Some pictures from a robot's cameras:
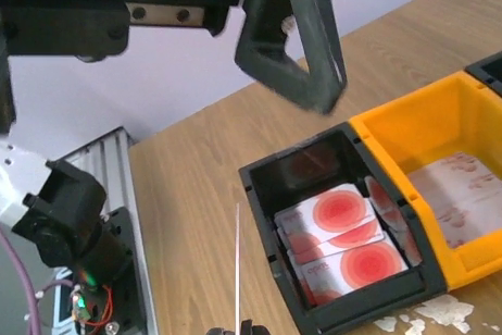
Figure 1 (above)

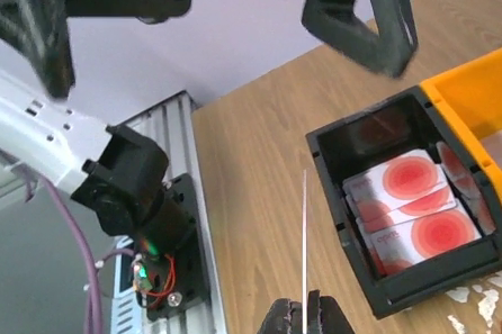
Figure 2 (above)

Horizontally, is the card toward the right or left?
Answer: right
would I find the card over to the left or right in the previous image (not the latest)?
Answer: right
